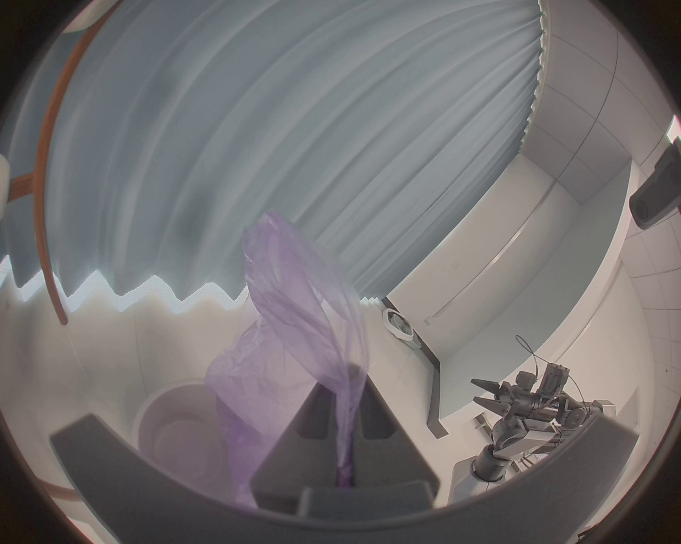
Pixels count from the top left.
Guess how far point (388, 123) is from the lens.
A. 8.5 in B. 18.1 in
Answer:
B
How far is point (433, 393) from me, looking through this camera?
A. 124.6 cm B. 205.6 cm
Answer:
A
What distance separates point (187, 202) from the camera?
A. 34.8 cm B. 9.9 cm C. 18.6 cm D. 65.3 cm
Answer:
A
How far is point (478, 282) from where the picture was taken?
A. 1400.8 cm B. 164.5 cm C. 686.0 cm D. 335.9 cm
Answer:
B
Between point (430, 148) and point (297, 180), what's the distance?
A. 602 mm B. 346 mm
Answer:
A
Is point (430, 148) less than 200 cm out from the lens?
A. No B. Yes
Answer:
B
